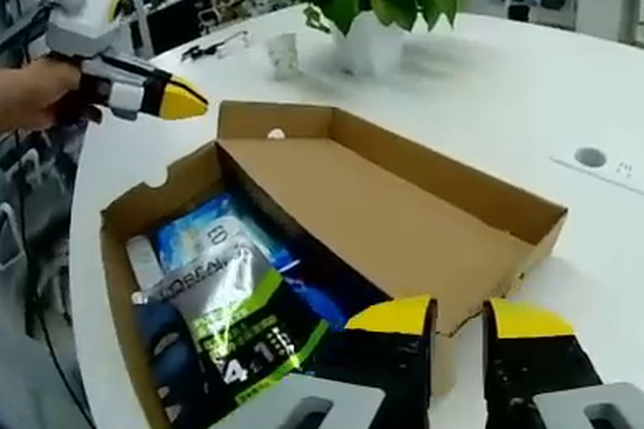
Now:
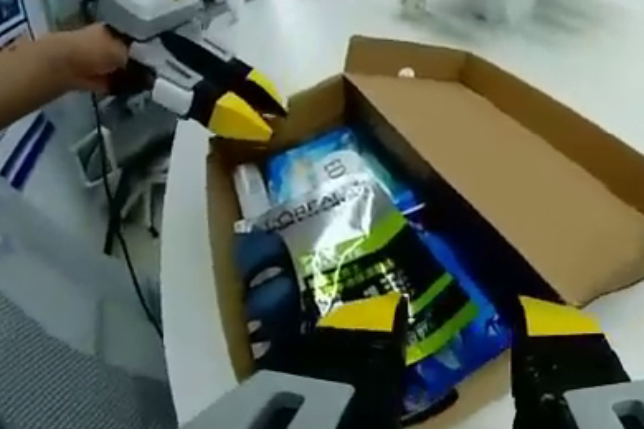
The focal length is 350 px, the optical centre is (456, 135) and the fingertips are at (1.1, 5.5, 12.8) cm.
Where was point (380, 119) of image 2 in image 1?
[252, 183]
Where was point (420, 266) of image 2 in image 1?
[300, 319]
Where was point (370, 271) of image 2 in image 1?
[257, 328]
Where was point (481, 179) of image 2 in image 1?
[346, 229]
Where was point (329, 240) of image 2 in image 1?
[217, 303]
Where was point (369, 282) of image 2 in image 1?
[256, 339]
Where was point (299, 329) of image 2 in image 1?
[203, 389]
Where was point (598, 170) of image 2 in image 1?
[466, 204]
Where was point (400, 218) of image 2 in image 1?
[277, 276]
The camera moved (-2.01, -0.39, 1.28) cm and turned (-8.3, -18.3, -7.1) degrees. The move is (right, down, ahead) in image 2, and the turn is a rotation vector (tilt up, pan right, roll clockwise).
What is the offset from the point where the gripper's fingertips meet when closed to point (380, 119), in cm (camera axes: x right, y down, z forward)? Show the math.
In image 1: (252, 183)
Lens distortion: too large to triangulate
Depth: about 26.9 cm
Right of the camera = (x - centre x) * depth / focal length = (380 - 456) * 26.9 / 350 = -5.8 cm
Down from the camera = (y - centre y) * depth / focal length = (119 - 135) * 26.9 / 350 = -1.2 cm
Offset = (right, down, depth) - fingertips = (-5.8, -1.2, 26.9) - (1.1, 5.5, 12.8) = (-6.9, -6.7, 14.1) cm
Would closing now pinch that exact spot? no
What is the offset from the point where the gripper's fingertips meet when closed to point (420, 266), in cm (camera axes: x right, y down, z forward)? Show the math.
In image 1: (300, 319)
Lens distortion: too large to triangulate
Depth: about 17.8 cm
Right of the camera: about -1.9 cm
Down from the camera: about 7.1 cm
Offset = (right, down, depth) - fingertips = (-1.9, 7.1, 17.8) - (1.1, 5.5, 12.8) = (-3.0, 1.6, 5.0) cm
Would closing now pinch that exact spot? no
